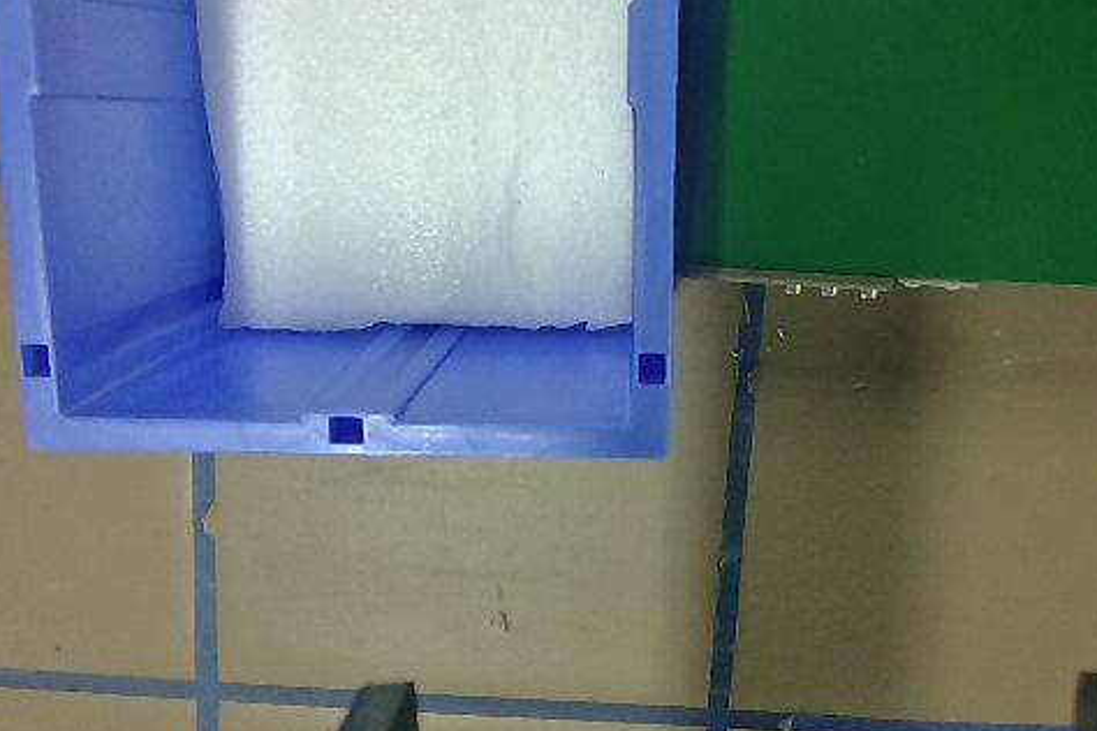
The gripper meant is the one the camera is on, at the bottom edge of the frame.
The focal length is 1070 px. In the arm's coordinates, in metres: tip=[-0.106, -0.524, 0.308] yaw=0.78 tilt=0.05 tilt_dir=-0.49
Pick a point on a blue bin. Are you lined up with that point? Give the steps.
Blue bin: at (130, 366)
Where the gripper would land: (677, 337)
Gap right in the image ≈ -0.193 m
Gap up in the image ≈ 0.012 m (measured in the arm's xy plane; from this camera angle, the point appears below the landing spot)
Image right, in the arm's axes = (cos(yaw), sin(yaw)) = (cos(0.78), sin(0.78)) = (0.711, 0.703)
Image up, in the arm's axes = (-sin(yaw), cos(yaw)) = (-0.703, 0.711)
Move = gap right · image right + gap up · image up = -0.193 · (0.711, 0.703) + 0.012 · (-0.703, 0.711) = (-0.146, -0.127) m
Target = tip + move = (-0.106, -0.524) + (-0.146, -0.127) = (-0.252, -0.651) m
Distance to move = √((-0.146)² + (-0.127)²) = 0.194 m
Lined up (within 0.02 m)? 0.194 ≥ 0.02, so no
